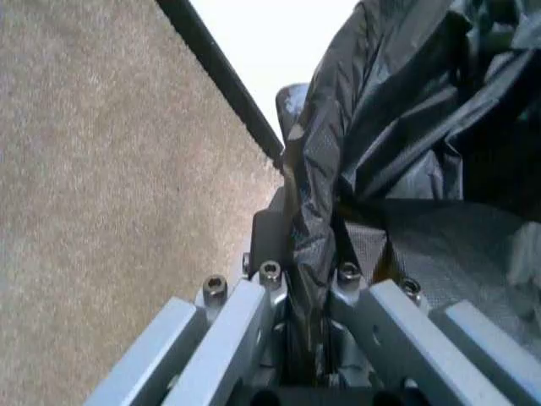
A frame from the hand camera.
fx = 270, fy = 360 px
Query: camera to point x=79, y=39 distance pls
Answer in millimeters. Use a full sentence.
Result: Point x=79, y=39 is at a depth of 356 millimeters.
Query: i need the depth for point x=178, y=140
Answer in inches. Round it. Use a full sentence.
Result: The range from the camera to point x=178, y=140 is 19 inches.
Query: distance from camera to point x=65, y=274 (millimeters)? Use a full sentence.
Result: The camera is separated from point x=65, y=274 by 335 millimeters.
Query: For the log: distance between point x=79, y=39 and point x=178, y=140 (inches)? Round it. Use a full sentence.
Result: Point x=79, y=39 and point x=178, y=140 sit about 7 inches from each other.
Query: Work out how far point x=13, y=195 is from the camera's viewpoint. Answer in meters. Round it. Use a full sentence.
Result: The estimated depth of point x=13, y=195 from the camera is 0.30 meters.
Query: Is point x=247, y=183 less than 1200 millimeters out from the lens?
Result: yes
